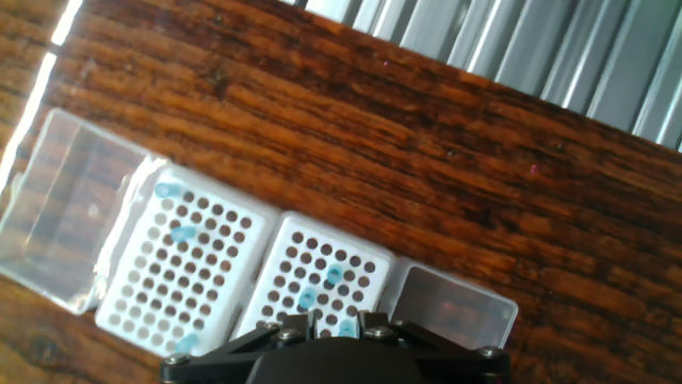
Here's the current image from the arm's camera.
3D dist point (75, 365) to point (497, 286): 13.4 in
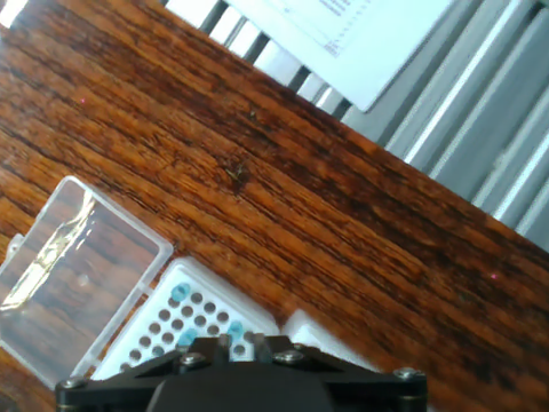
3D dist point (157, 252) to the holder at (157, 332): 2.7 in
